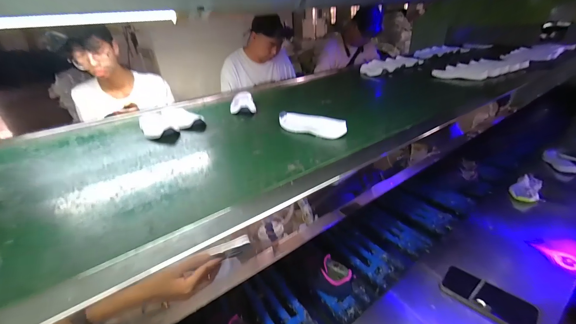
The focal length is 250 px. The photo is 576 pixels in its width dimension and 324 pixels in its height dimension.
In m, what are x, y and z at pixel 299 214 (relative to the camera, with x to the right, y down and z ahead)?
(0.038, 0.181, 0.856)

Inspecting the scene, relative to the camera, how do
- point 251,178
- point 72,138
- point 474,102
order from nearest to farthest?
1. point 251,178
2. point 72,138
3. point 474,102

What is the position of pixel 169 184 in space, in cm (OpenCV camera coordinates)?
(-19.4, 3.7, 40.9)

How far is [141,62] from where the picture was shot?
1914mm

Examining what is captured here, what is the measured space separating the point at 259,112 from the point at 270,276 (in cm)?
47.2

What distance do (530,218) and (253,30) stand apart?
1537mm

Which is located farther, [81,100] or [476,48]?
[476,48]

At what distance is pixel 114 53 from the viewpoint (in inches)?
43.11

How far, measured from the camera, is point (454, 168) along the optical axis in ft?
2.888

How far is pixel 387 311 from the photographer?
54.7 cm

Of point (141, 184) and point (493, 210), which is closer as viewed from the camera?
point (141, 184)

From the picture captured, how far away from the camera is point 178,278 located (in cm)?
39.8

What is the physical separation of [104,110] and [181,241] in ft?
3.955

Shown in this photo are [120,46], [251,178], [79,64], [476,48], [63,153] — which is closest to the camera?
[251,178]

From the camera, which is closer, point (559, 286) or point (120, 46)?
point (559, 286)

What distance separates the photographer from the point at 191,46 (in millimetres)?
1485

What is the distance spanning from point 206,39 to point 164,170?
50.62 inches

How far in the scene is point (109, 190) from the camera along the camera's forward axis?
41.0 cm

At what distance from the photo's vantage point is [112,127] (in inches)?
28.09

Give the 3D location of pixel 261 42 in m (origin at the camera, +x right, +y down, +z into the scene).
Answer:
(-0.154, -0.706, 1.469)

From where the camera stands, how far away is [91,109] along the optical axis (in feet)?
3.845

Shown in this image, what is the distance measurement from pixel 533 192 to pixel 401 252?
1.619 feet

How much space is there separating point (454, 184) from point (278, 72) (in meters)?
1.238
